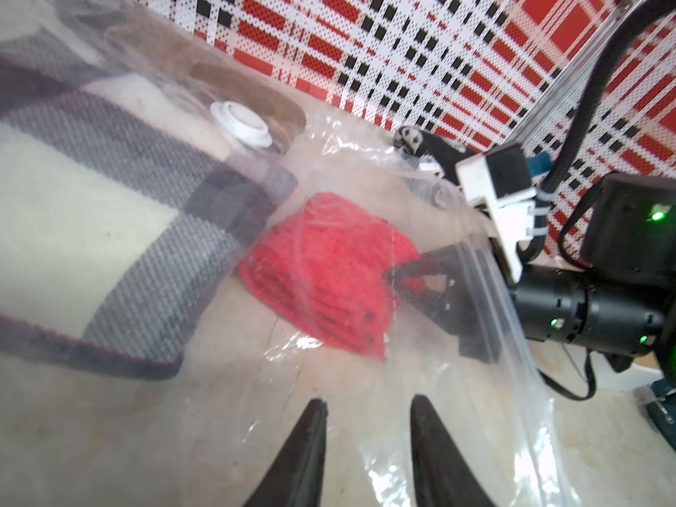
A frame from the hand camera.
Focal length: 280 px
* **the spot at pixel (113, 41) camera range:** 23.8 centimetres.
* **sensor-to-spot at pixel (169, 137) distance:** 18.6 centimetres.
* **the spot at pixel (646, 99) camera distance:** 54.4 centimetres.
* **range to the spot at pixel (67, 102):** 16.7 centimetres.
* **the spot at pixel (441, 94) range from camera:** 66.0 centimetres.
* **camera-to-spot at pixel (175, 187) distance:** 17.2 centimetres.
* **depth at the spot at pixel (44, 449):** 13.6 centimetres.
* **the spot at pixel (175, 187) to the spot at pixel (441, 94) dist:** 68.0 centimetres.
